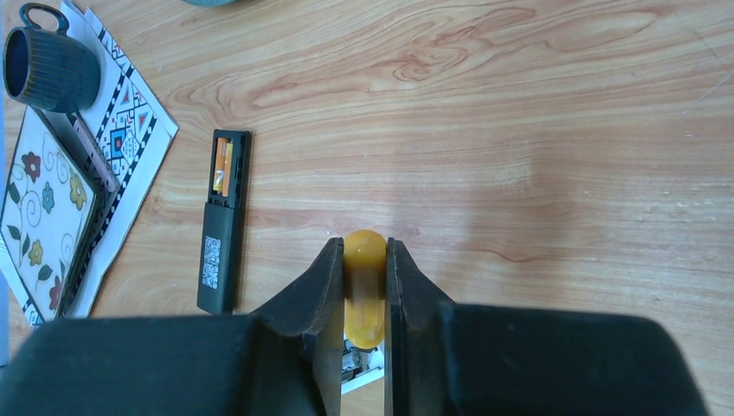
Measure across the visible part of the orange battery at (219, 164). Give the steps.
Actual size ~ 4.3 cm
Endpoints: (217, 191), (223, 138)
Size in pixels = sqrt((223 - 217)**2 + (191 - 138)**2) = 53 px
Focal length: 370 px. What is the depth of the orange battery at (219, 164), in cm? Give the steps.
Distance from the camera = focal length * actual size / size in pixels = 370 * 4.3 / 53 = 30.0 cm
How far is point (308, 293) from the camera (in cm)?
9.1
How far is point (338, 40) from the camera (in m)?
0.253
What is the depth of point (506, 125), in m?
0.197
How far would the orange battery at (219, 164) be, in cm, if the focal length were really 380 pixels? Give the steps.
Distance from the camera = focal length * actual size / size in pixels = 380 * 4.3 / 53 = 30.8 cm
